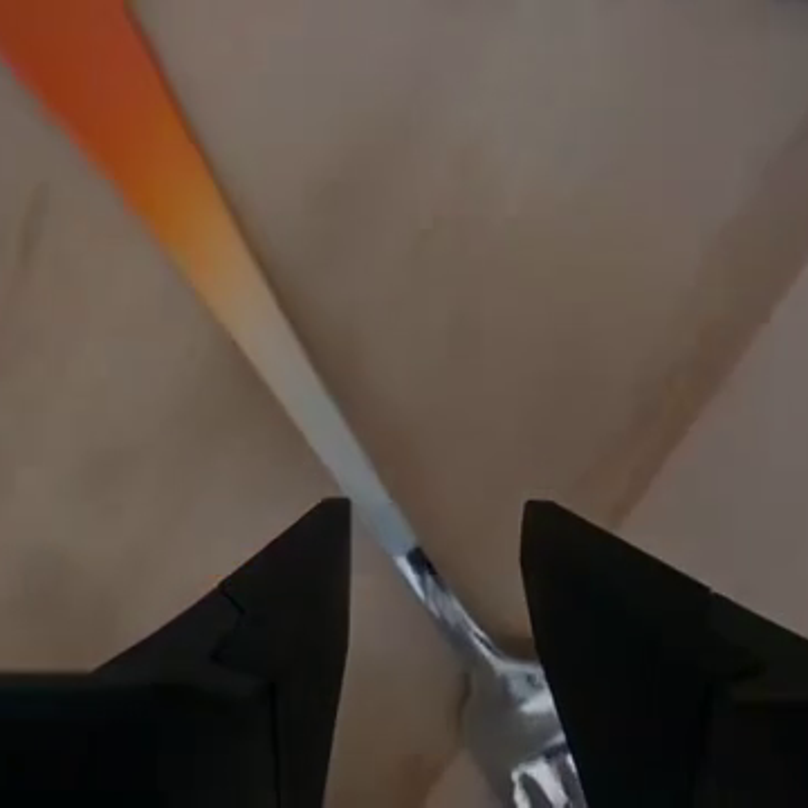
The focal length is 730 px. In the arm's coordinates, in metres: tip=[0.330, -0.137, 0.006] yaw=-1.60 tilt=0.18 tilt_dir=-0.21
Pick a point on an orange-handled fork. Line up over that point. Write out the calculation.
Orange-handled fork: at (140, 135)
Going straight down, the gripper lands at: (436, 508)
Offset right in the picture ≈ -0.046 m
Offset up in the picture ≈ 0.060 m
Picture right, in the arm's axes = (cos(yaw), sin(yaw)) = (cos(-1.60), sin(-1.60)) = (-0.029, -1.000)
Picture up, in the arm's axes = (-sin(yaw), cos(yaw)) = (1.000, -0.029)
Move = offset right × picture right + offset up × picture up = -0.046 × (-0.029, -1.000) + 0.060 × (1.000, -0.029) = (0.061, 0.044) m
Goal = tip + move = (0.330, -0.137) + (0.061, 0.044) = (0.391, -0.093) m
Length of the move = √(0.061² + 0.044²) = 0.075 m
Already lined up (within 0.02 m)? 0.075 ≥ 0.02, so no
